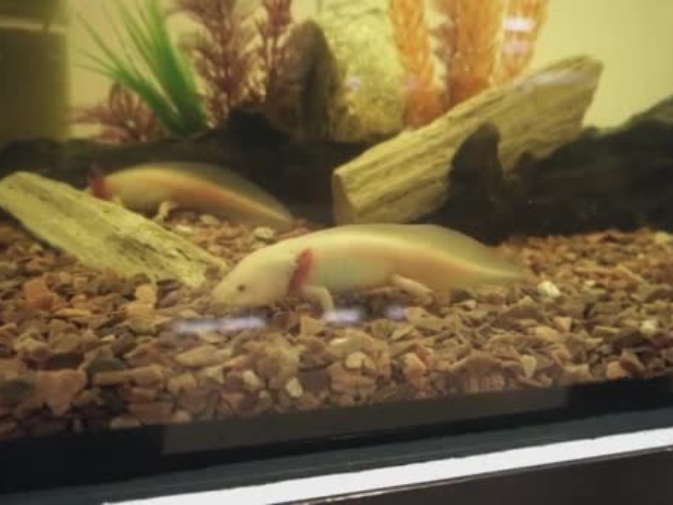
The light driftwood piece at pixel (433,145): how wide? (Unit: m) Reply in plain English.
Close to 0.059 m.
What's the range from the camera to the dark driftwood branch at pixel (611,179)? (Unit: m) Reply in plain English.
0.863 m from the camera.
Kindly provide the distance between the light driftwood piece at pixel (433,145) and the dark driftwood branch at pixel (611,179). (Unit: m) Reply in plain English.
Approximately 0.194 m.
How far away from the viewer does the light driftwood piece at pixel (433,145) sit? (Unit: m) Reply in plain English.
Around 0.757 m.
